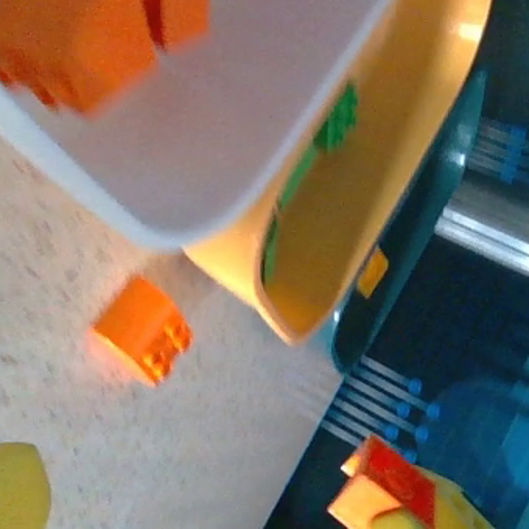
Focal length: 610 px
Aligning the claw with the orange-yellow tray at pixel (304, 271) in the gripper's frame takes 2cm to the left and 10cm down.
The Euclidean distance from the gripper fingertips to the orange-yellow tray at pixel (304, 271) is 27cm.
